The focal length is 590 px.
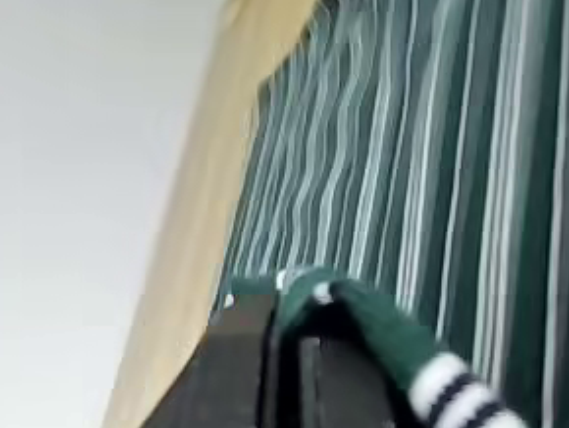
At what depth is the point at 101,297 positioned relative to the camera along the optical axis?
2.314 ft

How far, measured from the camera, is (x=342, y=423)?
6.2cm

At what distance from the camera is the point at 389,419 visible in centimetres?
6.3

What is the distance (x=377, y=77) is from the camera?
274mm

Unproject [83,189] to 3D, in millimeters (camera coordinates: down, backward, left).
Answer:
(-30, -738, 251)

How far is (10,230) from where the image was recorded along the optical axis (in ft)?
2.261

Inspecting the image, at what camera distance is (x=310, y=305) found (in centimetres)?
8.2

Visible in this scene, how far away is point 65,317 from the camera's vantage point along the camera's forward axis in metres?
0.683

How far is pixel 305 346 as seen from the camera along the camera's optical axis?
0.251 ft

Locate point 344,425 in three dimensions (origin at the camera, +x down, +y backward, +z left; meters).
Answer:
(0.022, -0.062, -0.006)

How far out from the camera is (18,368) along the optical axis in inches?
25.57
